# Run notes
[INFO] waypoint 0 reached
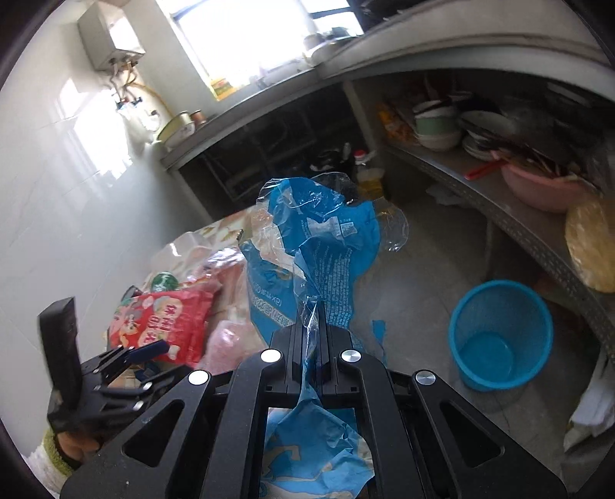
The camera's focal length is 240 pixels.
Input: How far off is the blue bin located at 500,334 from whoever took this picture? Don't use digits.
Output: Forty-five centimetres.
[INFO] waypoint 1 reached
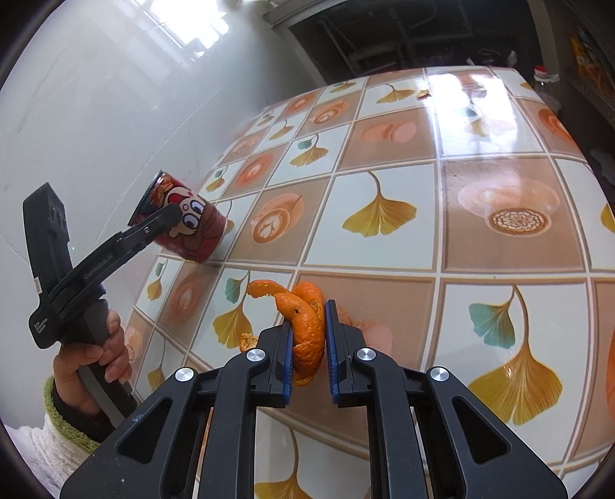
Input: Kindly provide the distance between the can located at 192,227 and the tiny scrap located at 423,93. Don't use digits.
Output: Twenty-nine centimetres.
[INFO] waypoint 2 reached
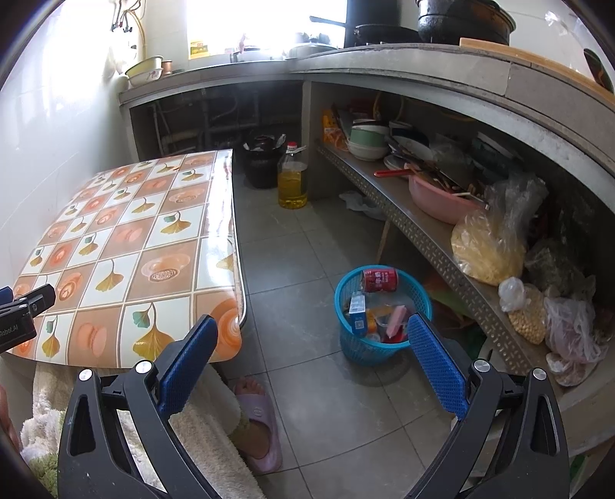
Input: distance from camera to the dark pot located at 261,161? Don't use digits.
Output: One hundred twenty-four centimetres.
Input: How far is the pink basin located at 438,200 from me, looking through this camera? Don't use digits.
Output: Fifty-one centimetres.
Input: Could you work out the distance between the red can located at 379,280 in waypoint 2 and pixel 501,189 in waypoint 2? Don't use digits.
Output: Thirty-nine centimetres.
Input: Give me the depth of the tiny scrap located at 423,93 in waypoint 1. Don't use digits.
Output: Twenty-one centimetres.
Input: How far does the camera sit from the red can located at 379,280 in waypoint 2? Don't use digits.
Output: Fifty-seven centimetres.
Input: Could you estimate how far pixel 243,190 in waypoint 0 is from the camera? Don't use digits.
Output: One hundred sixty-two centimetres.
